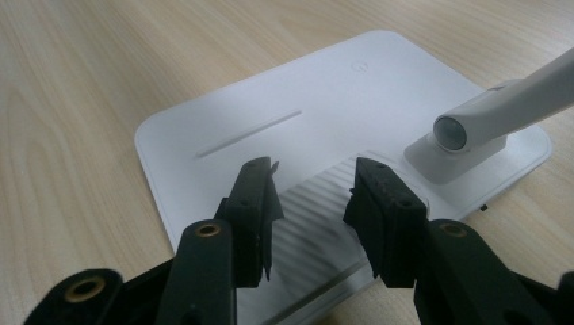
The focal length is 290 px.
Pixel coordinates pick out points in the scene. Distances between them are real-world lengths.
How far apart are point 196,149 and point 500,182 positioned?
135 millimetres

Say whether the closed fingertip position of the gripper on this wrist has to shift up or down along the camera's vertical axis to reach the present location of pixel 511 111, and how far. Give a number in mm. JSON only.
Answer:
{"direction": "up", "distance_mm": 24}

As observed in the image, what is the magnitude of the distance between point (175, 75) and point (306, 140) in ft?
0.342

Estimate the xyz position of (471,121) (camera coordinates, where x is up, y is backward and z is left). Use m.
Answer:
(0.014, -0.098, -0.063)

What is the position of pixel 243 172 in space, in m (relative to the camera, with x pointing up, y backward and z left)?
(-0.003, -0.090, 0.013)

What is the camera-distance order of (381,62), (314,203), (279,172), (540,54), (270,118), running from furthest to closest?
(540,54)
(381,62)
(270,118)
(279,172)
(314,203)

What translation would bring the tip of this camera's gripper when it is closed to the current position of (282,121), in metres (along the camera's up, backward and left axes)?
(0.029, -0.034, 0.011)

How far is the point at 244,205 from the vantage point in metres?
0.074

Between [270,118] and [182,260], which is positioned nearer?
[182,260]

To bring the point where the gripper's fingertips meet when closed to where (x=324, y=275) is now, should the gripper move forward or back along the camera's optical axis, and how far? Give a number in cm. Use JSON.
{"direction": "back", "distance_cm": 2.6}

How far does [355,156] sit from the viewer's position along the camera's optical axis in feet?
0.380

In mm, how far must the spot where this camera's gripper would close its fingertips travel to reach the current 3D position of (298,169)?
9

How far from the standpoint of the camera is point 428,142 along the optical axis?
0.395 ft

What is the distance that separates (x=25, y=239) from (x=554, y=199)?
0.783 ft

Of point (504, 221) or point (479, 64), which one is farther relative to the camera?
point (479, 64)

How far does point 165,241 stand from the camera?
12.5 centimetres

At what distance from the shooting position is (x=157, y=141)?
138 millimetres

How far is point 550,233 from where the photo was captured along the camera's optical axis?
0.417 feet

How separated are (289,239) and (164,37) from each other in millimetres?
181

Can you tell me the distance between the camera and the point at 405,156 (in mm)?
118

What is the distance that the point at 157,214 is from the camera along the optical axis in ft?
0.433

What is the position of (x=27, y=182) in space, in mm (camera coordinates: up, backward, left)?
(-9, -142, 125)

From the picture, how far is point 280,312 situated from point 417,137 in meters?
0.092

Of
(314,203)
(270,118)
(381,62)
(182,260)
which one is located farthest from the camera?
(381,62)

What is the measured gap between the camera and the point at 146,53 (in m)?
0.196

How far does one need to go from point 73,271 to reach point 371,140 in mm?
135

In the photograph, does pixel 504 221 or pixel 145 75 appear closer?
pixel 504 221
